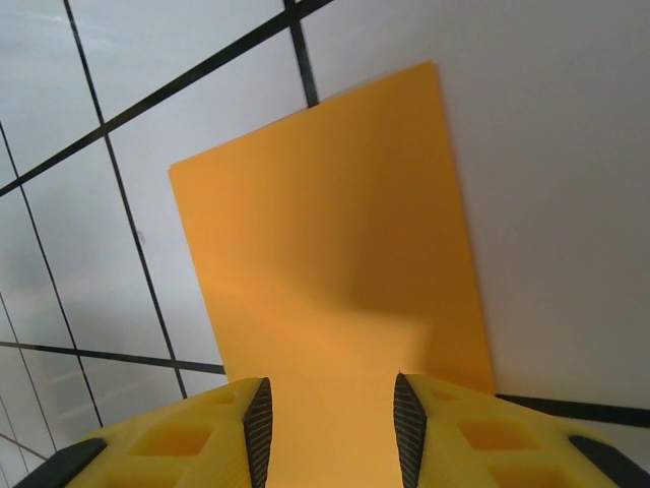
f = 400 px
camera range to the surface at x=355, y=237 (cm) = 10.4
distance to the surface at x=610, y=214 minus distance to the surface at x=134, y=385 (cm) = -12.6
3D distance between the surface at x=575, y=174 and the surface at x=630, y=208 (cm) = 1.1
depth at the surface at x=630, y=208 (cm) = 7.0
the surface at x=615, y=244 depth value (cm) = 7.3
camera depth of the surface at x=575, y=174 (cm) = 7.4
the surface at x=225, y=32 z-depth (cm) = 11.1
